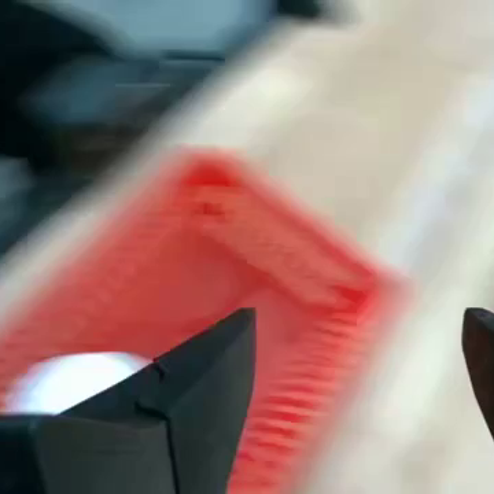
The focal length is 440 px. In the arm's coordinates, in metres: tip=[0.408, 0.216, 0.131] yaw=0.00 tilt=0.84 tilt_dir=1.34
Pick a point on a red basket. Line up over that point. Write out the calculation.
Red basket: at (207, 249)
Going straight down, the gripper lands at: (272, 395)
Offset right in the image ~ -0.040 m
Offset up in the image ~ 0.075 m
Image right, in the arm's axes = (cos(yaw), sin(yaw)) = (cos(0.00), sin(0.00)) = (1.000, 0.000)
Image up, in the arm's axes = (-sin(yaw), cos(yaw)) = (0.000, 1.000)
Move = offset right * image right + offset up * image up = -0.040 * (1.000, 0.000) + 0.075 * (0.000, 1.000) = (-0.040, 0.075) m
Target = tip + move = (0.408, 0.216) + (-0.040, 0.075) = (0.368, 0.291) m
Distance to move = sqrt((-0.040)**2 + 0.075**2) = 0.085 m
Lined up to begin with (within 0.02 m)? 0.085 >= 0.02, so no
